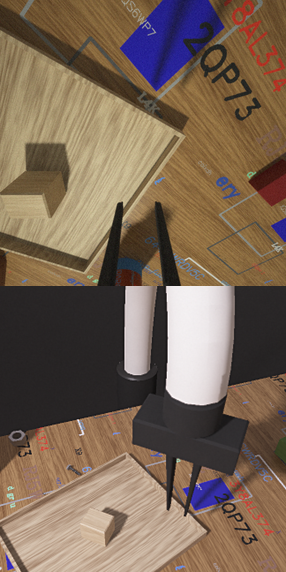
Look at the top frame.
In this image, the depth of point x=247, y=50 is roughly 13.4 centimetres.
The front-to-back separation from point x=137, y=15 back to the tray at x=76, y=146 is 3.9 centimetres.
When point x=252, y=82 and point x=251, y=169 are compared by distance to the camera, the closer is point x=252, y=82.
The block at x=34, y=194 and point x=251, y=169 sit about 21.9 centimetres from each other.
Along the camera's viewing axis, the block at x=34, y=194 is 14.0 centimetres out.
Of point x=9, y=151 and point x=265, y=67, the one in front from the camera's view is point x=265, y=67.
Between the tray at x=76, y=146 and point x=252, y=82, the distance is 17.5 centimetres.
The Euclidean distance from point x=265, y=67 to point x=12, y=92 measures 22.0 centimetres.
